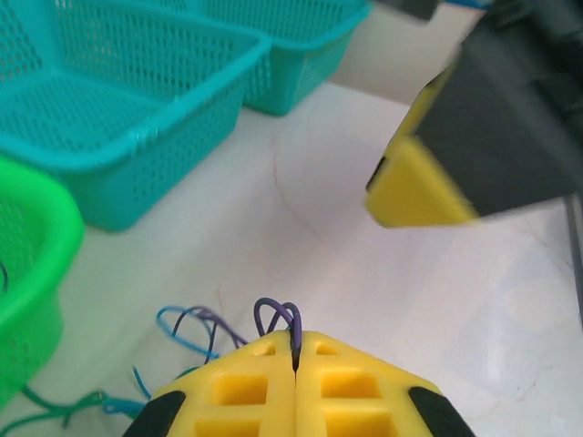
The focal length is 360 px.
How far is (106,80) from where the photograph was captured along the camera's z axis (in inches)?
18.24

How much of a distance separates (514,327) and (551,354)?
1.11 inches

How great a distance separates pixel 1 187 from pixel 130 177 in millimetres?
75

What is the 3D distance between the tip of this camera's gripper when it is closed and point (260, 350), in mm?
16

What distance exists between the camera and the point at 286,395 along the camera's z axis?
62mm

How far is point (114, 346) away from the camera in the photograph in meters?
0.232

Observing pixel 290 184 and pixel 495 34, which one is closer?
pixel 495 34

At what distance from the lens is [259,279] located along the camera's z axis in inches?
11.08

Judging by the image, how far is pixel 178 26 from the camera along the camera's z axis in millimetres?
391

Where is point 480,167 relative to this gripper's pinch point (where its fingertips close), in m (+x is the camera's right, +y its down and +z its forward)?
(0.056, -0.050, 0.015)

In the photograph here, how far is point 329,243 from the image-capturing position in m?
0.316

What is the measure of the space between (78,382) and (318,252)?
0.191 m

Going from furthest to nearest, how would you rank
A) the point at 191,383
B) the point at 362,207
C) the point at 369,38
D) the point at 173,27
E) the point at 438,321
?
1. the point at 369,38
2. the point at 173,27
3. the point at 362,207
4. the point at 438,321
5. the point at 191,383

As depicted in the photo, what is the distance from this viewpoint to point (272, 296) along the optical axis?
0.891 ft

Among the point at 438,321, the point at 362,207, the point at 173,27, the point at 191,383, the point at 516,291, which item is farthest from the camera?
the point at 173,27

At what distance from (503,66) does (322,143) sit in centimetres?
33.2

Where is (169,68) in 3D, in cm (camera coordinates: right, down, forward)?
(-14.4, -17.6, 41.9)

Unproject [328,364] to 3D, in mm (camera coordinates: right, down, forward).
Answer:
(7, 30, 73)

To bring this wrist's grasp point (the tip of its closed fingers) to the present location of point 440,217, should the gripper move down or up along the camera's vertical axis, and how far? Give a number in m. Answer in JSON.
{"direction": "up", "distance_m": 0.035}

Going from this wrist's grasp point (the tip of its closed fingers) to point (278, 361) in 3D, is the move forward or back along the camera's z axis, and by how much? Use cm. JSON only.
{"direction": "back", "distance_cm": 1.9}

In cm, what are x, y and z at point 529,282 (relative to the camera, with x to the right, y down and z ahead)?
(20.6, 5.6, 30.7)

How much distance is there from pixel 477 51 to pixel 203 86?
0.218 metres

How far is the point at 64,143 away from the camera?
37.2 cm

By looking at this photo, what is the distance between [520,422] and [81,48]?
0.586 m

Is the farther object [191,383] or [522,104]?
[522,104]

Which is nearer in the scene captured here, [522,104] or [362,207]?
[522,104]

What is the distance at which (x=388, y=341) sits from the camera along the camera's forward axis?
254 mm
